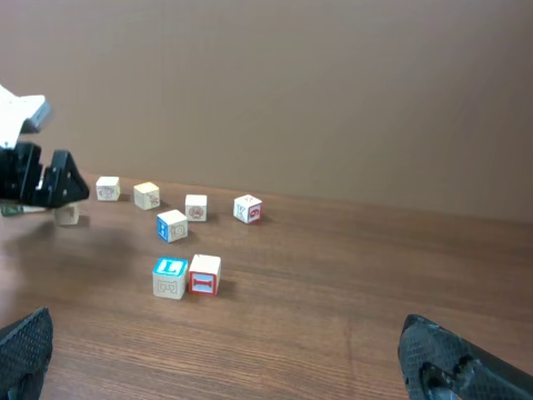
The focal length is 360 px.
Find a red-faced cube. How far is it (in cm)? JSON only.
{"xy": [248, 205], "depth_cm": 52.4}
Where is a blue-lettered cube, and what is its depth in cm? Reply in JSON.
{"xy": [171, 221], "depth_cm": 46.8}
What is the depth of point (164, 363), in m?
0.305
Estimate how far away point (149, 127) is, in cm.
62.0
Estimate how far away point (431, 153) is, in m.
0.560
